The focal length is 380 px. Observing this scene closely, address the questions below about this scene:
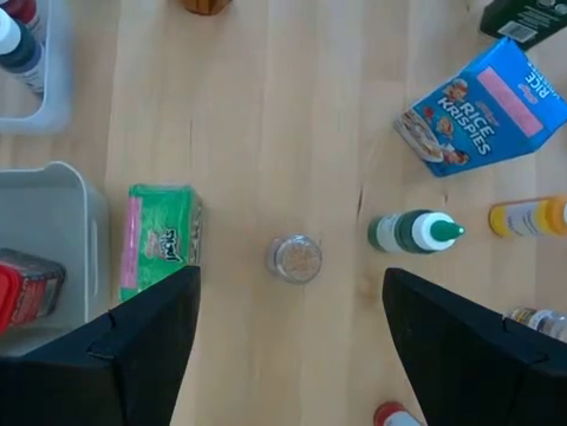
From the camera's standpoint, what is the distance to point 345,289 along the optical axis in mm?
366

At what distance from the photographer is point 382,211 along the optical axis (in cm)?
37.7

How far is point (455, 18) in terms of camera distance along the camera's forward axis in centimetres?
40.5

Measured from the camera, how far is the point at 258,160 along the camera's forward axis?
0.360 metres

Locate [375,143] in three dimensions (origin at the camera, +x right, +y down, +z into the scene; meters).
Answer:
(0.088, -0.067, 0.381)

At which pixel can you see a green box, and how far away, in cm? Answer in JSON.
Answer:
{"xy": [160, 238], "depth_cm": 21.9}

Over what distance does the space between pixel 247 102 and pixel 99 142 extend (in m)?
0.141

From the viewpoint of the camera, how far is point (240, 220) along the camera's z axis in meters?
0.353

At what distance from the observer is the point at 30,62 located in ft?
0.884

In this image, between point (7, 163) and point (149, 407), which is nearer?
point (149, 407)

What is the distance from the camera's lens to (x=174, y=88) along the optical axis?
13.82 inches

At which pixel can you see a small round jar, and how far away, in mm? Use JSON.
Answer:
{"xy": [295, 257], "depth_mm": 301}

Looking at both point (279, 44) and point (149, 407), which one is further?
point (279, 44)

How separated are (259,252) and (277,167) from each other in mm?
82

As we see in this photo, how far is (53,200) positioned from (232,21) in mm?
235

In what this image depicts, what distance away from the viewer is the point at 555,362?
0.198ft

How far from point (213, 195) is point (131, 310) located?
0.924 ft

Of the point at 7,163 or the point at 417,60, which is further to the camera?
the point at 417,60

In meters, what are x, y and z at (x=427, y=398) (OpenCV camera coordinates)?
(0.031, 0.041, 0.086)
